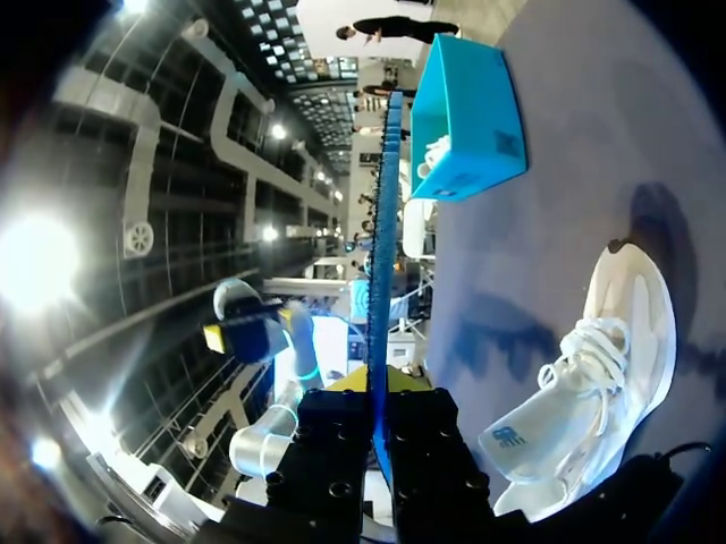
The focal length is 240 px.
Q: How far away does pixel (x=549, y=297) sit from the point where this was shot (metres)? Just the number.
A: 0.27
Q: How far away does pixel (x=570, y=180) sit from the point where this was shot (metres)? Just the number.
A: 0.22
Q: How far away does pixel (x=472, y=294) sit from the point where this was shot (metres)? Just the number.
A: 0.56
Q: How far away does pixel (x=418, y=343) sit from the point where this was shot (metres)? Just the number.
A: 4.44
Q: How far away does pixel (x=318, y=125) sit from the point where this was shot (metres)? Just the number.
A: 6.84
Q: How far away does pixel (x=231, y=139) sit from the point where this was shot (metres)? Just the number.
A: 4.62
